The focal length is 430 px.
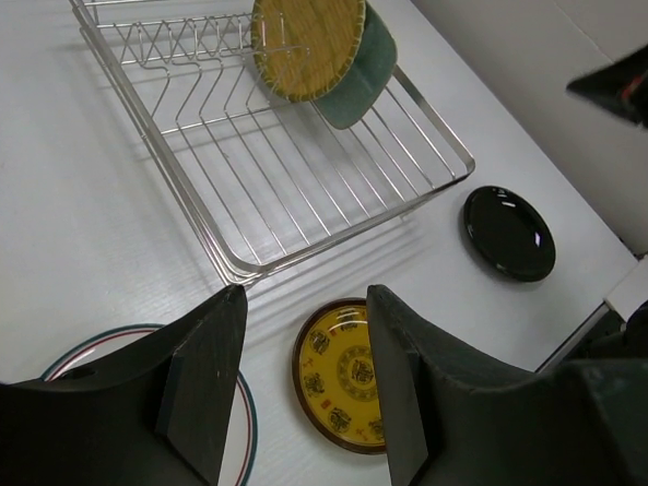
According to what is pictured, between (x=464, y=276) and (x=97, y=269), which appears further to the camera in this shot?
(x=464, y=276)

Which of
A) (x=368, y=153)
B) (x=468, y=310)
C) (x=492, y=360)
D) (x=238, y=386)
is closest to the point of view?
(x=492, y=360)

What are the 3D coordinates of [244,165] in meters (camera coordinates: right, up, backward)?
(-0.094, 0.091, -0.502)

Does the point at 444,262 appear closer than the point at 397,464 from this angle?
No

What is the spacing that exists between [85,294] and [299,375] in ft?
0.672

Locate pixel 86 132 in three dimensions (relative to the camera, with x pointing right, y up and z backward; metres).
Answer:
(-0.253, 0.118, -0.451)

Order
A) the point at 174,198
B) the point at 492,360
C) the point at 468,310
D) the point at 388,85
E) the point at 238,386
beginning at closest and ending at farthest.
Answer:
the point at 492,360, the point at 238,386, the point at 174,198, the point at 468,310, the point at 388,85

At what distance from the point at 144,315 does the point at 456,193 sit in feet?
1.437

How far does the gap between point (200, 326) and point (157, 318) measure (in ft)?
1.022

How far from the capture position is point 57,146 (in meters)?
0.431

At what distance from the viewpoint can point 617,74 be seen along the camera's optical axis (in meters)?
0.415

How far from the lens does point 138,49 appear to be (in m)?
0.532

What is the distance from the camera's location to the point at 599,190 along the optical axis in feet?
2.430

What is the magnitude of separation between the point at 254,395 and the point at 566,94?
707 millimetres

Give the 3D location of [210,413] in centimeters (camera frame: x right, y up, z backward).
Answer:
(-2.8, -4.1, -10.3)

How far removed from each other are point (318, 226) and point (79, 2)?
1.086ft

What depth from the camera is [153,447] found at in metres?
0.069

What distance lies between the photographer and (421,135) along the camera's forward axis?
0.643 meters

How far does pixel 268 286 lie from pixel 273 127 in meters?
0.221

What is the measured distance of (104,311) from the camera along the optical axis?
1.218 ft

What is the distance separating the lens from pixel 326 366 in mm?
412

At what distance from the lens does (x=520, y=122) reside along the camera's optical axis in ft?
2.614

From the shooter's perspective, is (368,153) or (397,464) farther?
(368,153)
